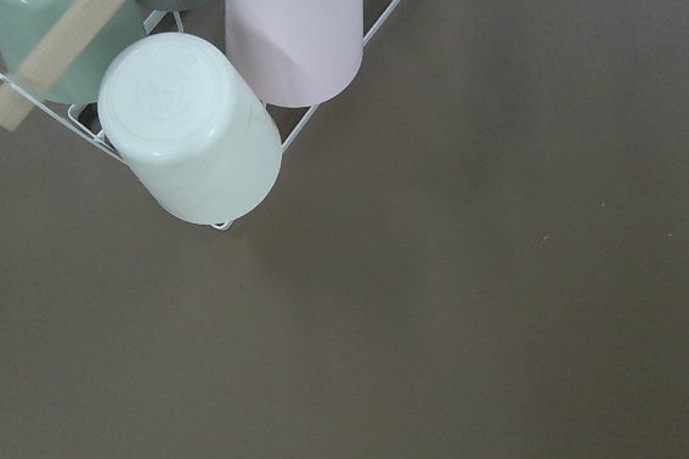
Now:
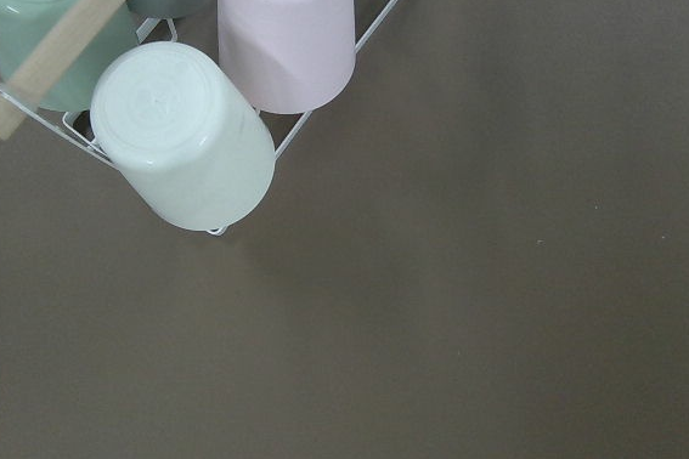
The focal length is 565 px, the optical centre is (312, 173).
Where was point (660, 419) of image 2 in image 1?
[666, 417]
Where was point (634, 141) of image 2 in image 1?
[643, 138]
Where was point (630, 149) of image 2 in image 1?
[638, 146]
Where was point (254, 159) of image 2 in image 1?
[261, 152]
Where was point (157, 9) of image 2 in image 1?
[165, 0]
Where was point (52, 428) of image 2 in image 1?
[57, 420]
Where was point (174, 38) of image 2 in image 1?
[181, 30]
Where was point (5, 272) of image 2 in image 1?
[10, 264]
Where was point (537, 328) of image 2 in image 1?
[543, 325]
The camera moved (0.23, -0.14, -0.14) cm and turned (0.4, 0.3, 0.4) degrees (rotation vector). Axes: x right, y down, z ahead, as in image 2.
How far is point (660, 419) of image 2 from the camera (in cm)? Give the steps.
Same point in image 1: (666, 417)
Lens distortion: small
With the camera's turn undone = (666, 417) rotated by (-0.4, -0.3, -0.4) degrees = (665, 418)
Shift in x = 665 - 660 = 5 px, too small to triangulate
Depth ≈ 35.6 cm
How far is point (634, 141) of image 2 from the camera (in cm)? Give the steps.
Same point in image 1: (643, 138)
Lens distortion: small
With the camera's turn undone = (643, 138) rotated by (-0.4, -0.3, -0.4) degrees = (639, 140)
Shift in x = 639 - 634 = 5 px, too small to triangulate
Depth ≈ 38.8 cm
